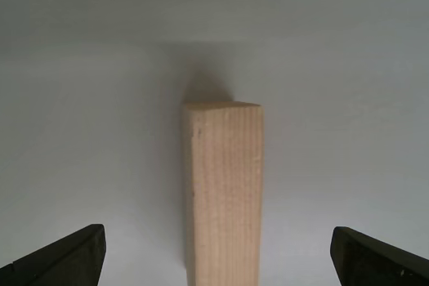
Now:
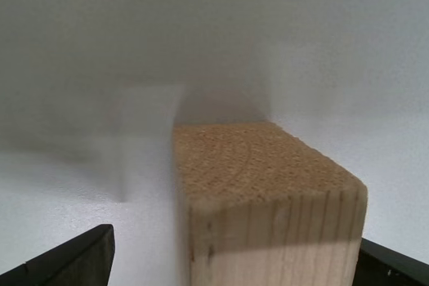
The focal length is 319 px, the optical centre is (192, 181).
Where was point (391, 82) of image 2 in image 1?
[300, 78]
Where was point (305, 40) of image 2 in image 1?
[250, 56]
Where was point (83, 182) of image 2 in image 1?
[131, 135]
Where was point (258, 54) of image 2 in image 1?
[225, 63]
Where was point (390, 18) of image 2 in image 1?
[294, 44]
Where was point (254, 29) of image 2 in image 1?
[222, 51]
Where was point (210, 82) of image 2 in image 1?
[201, 79]
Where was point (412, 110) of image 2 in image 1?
[315, 94]
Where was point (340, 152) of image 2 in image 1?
[276, 118]
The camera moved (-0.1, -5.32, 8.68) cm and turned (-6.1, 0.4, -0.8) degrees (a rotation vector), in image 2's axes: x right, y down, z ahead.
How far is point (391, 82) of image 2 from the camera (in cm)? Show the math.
In image 1: (300, 78)
Lens distortion: small
Corrected for the turn = (300, 78) rotated by (6.1, -0.4, 0.8) degrees = (304, 41)
Disparity in x = 304 - 391 = -87 px
Pixels from centre = 304 - 192 = 112 px
Depth = (focal length * move right - pixels from centre * move ahead) / disparity = (319 * (-0.1) - 112 * 8.68) / (-87) = (-31.9 - 972.16) / (-87) = -1004.06 / (-87) = 11.5 cm
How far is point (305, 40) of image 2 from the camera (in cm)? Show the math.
In image 1: (250, 56)
Lens distortion: small
Corrected for the turn = (250, 56) rotated by (6.1, -0.4, 0.8) degrees = (253, 16)
Disparity in x = 253 - 305 = -52 px
Pixels from centre = 253 - 192 = 61 px
Depth = (focal length * move right - pixels from centre * move ahead) / disparity = (319 * (-0.1) - 61 * 8.68) / (-52) = (-31.9 - 529.48) / (-52) = -561.38 / (-52) = 10.8 cm
